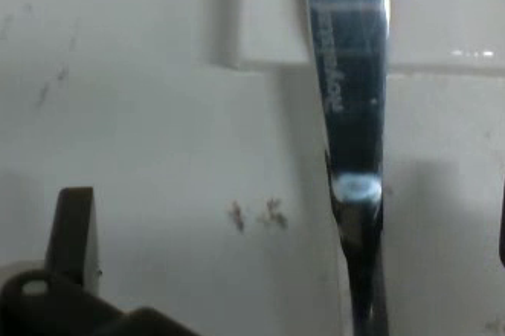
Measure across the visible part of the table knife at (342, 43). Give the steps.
Real size ≈ 1.6 cm
Edge pixels: (313, 45), (386, 40)
Size in the image = √((386 − 313)² + (45 − 40)²) = 73 px
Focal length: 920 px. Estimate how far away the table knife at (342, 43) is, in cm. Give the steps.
Depth = focal length × real size / size in the image = 920 × 1.6 / 73 = 20.2 cm
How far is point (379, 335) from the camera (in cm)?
21.1
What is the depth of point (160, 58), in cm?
23.0
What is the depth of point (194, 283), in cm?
22.6
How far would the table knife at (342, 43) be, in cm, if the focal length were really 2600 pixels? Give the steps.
Depth = focal length × real size / size in the image = 2600 × 1.6 / 73 = 57.0 cm
